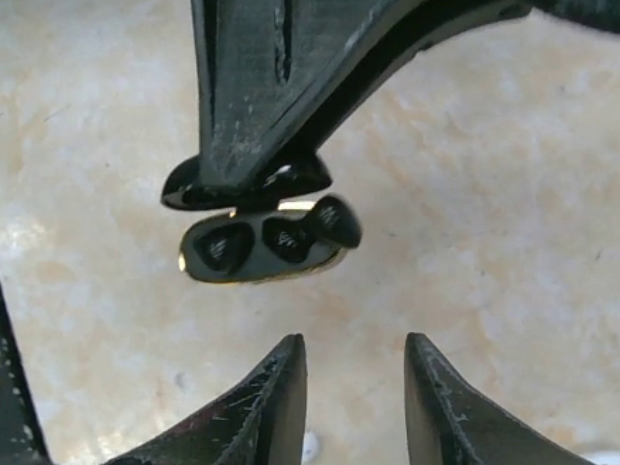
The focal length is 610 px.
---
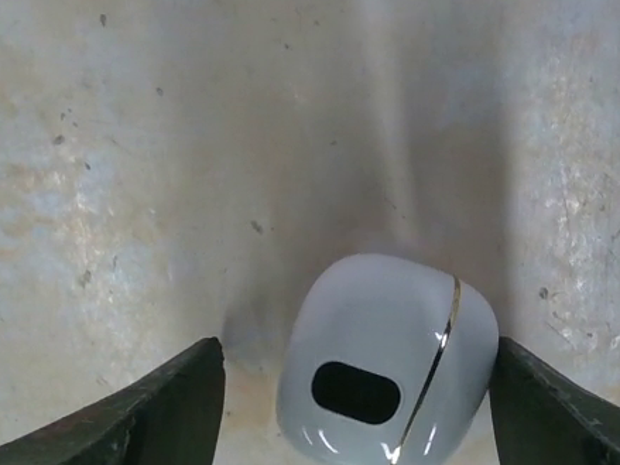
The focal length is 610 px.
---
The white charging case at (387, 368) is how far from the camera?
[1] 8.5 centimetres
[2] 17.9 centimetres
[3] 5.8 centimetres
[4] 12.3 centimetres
4
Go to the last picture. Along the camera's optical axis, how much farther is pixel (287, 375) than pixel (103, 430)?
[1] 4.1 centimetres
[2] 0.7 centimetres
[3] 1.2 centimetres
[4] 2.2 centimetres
1
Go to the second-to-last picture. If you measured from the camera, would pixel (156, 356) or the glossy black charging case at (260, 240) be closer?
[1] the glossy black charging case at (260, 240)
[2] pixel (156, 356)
1
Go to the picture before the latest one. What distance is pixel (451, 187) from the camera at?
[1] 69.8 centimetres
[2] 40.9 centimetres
2
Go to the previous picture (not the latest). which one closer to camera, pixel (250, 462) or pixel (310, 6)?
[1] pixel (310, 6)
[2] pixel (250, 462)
2
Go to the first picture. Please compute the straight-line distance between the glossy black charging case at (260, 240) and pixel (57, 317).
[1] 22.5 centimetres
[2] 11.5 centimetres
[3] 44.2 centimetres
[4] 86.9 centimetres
1
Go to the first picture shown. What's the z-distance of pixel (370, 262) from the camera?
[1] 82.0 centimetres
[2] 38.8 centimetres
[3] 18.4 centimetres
2
